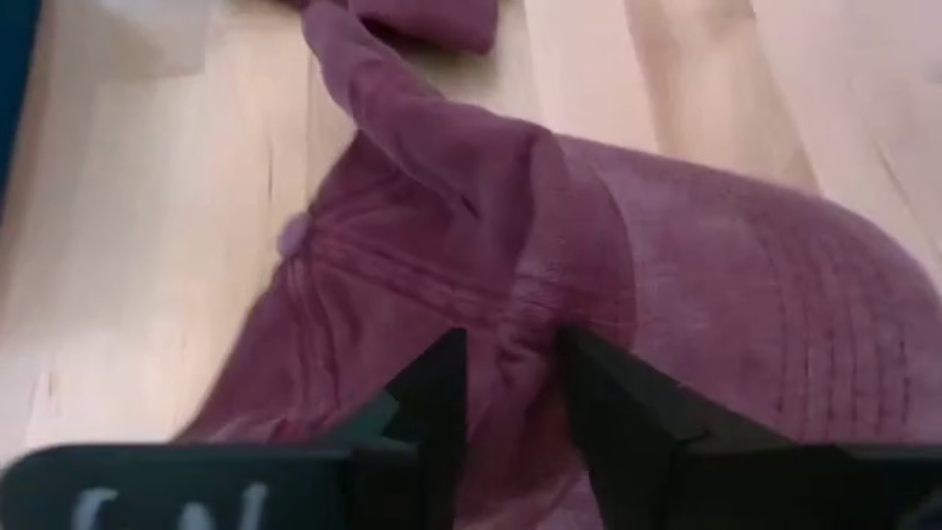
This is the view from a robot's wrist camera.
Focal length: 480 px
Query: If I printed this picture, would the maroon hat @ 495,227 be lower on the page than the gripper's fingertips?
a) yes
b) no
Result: b) no
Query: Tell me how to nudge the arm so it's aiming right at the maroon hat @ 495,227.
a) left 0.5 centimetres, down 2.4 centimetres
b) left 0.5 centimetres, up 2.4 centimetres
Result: b) left 0.5 centimetres, up 2.4 centimetres
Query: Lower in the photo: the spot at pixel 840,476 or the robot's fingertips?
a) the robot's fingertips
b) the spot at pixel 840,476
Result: b) the spot at pixel 840,476
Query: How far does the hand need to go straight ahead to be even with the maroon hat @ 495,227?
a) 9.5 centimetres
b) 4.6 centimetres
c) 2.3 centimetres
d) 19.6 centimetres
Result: c) 2.3 centimetres
